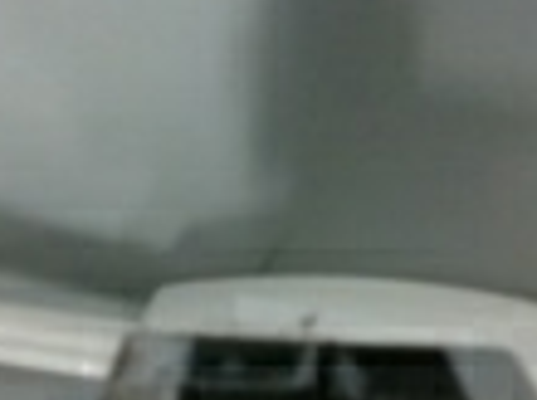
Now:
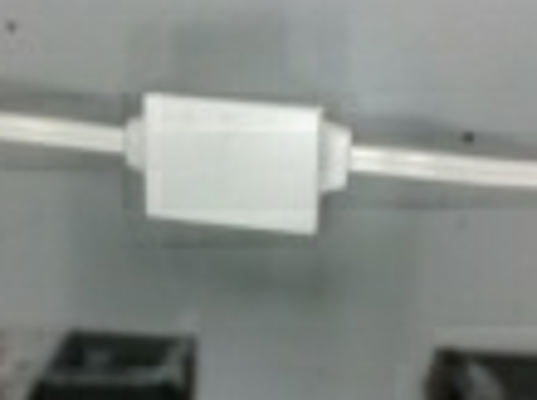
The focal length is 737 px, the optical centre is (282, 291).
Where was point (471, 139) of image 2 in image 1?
out of view
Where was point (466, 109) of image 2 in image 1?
out of view
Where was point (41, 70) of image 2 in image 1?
out of view
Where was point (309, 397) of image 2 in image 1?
out of view
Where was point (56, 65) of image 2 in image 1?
out of view
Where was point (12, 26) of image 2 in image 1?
out of view
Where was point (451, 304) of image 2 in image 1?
out of view
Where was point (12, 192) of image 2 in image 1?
out of view
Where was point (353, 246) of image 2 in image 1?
out of view
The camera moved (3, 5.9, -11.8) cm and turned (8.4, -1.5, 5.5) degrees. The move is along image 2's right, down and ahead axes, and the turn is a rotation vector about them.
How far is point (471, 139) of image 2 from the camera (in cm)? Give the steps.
Match in image 1: out of view, so can't triangulate
Depth by eye ≈ 20.1 cm
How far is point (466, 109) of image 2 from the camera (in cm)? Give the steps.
Match in image 1: out of view, so can't triangulate
Depth by eye ≈ 19.8 cm
